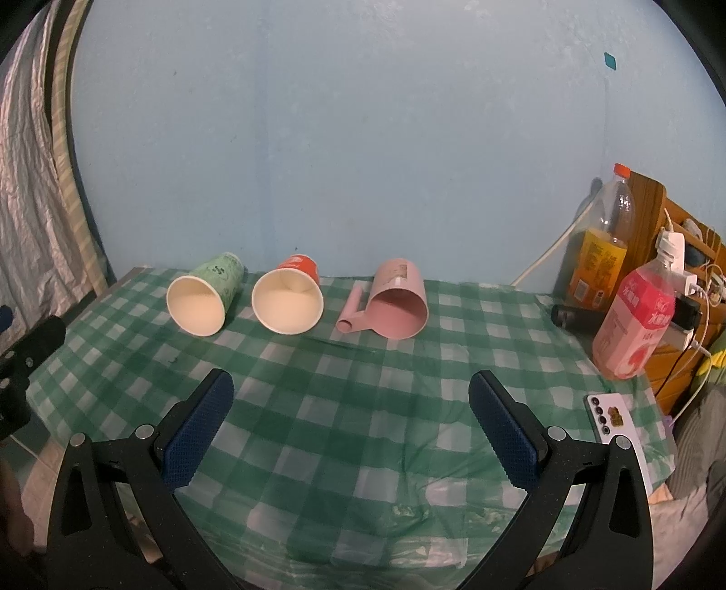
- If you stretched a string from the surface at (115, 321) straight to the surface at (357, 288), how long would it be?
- Just about 0.408 meters.
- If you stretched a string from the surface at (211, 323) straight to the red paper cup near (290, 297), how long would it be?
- Just about 0.114 meters.
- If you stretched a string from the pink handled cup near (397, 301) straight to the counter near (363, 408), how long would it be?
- Just about 0.170 meters.
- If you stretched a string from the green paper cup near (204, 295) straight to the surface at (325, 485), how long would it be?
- Just about 0.297 meters.
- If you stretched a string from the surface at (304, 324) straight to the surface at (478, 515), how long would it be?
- Just about 0.283 meters.
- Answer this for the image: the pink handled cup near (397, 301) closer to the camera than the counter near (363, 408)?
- No.
